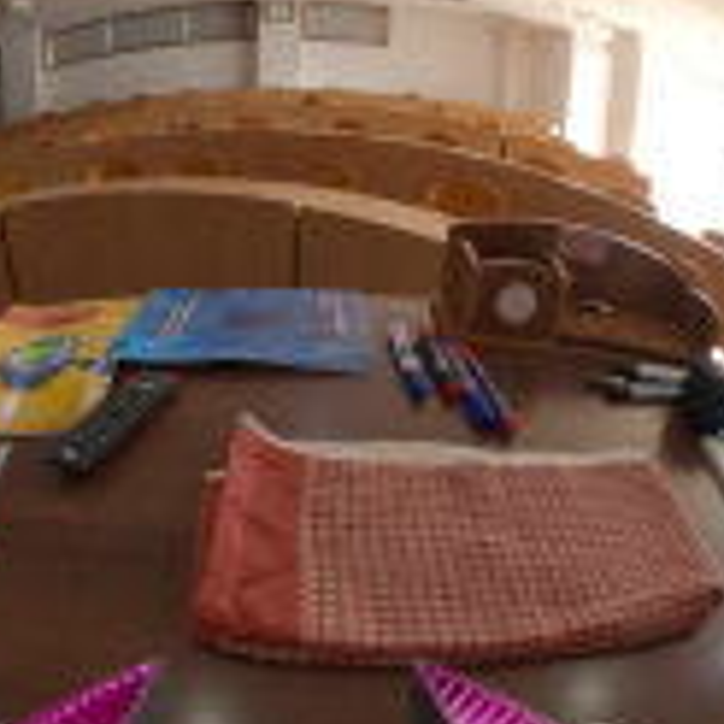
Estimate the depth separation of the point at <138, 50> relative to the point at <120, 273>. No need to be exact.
131 in.
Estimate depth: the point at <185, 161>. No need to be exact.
109 in.
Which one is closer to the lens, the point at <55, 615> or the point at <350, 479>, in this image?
The point at <55, 615>.
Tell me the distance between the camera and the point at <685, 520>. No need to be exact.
14 in.
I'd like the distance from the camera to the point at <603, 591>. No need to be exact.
12 in.
